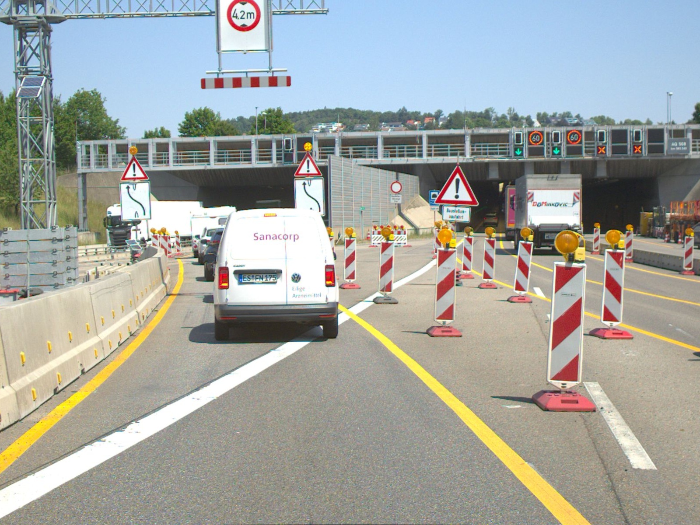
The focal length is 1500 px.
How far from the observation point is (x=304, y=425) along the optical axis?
469 inches

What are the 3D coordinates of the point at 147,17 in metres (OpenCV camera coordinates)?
(-4.53, -5.45, 33.50)

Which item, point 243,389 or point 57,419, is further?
point 243,389

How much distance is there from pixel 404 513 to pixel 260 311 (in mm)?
11950

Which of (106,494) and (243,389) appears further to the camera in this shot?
(243,389)

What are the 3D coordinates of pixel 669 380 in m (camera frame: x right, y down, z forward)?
(3.35, 1.23, 15.76)

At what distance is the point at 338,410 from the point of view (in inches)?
514

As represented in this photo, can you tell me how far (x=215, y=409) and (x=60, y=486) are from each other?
369cm

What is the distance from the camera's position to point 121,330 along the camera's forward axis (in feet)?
62.6

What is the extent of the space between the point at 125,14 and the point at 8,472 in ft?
81.1

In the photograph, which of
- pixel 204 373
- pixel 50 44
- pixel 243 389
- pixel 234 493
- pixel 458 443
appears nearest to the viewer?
pixel 234 493

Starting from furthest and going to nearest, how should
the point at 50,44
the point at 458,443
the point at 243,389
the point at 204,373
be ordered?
1. the point at 50,44
2. the point at 204,373
3. the point at 243,389
4. the point at 458,443

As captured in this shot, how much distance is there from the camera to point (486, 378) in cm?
1572

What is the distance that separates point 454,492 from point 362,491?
1.88ft

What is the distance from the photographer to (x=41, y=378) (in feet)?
42.3

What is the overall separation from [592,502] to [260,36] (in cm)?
2563

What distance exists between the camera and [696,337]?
21.8m

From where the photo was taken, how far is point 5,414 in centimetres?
1109

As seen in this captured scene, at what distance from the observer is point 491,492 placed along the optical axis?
884cm

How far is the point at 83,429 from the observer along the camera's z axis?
38.4 feet

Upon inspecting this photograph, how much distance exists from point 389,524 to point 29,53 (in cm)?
2598

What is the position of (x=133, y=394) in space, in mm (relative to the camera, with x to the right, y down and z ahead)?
(-2050, 1243, 14184)

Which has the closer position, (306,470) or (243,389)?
(306,470)
